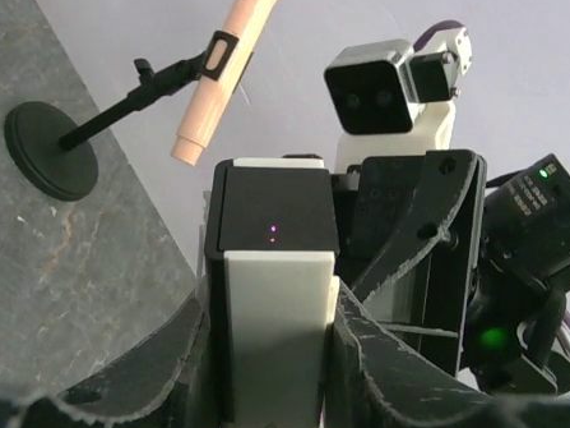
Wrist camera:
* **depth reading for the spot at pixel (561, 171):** 29 cm.
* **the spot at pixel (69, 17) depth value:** 76 cm.
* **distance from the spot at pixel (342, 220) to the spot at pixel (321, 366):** 17 cm.
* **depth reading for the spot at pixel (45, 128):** 58 cm.
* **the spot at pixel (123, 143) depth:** 74 cm.
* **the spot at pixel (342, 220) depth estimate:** 28 cm.
